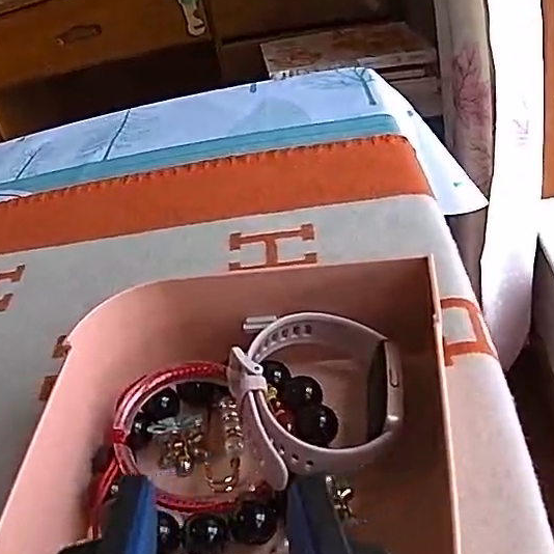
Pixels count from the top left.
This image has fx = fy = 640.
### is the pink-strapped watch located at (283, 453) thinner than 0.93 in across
nope

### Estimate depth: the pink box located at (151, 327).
25.0 cm

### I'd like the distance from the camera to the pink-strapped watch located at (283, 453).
19.4 cm

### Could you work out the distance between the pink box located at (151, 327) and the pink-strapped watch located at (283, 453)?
8.3 cm

